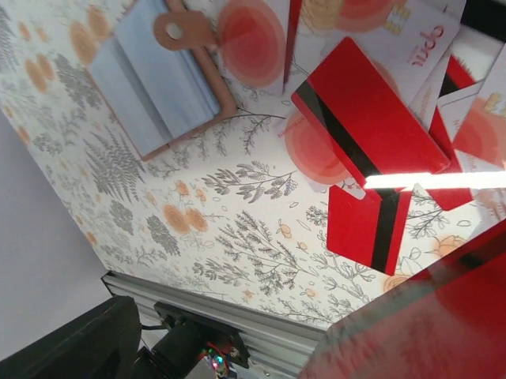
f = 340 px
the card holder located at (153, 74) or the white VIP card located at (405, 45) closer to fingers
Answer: The white VIP card
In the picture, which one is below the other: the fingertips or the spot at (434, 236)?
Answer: The fingertips
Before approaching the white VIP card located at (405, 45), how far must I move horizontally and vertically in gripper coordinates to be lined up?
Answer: 5.6 cm to the right, then 6.6 cm up
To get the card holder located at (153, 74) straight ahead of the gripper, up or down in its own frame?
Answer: Up
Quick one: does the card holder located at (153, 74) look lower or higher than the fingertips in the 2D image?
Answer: Higher
